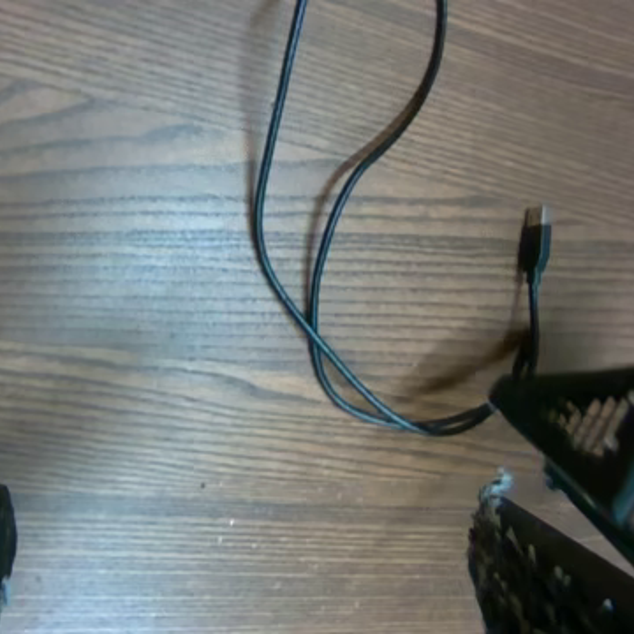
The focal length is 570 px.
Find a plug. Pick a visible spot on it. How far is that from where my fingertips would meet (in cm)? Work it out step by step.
Where the fingertips would meet: at (246, 520), depth ≈ 9.5 cm
Plug: at (534, 256), depth ≈ 35.7 cm
Ahead = object depth − fingertip depth = 35.7 − 9.5 = 26.2 cm
Right of the fingertips ≈ 17.8 cm
Down from the fingertips ≈ -7.2 cm
Straight-line distance = √(ahead² + right² + down²) = √(26.2² + 17.8² + (-7.2)²) = 32.5 cm
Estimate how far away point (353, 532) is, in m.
0.332
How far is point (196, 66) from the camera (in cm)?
28.8
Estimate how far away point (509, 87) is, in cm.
34.8
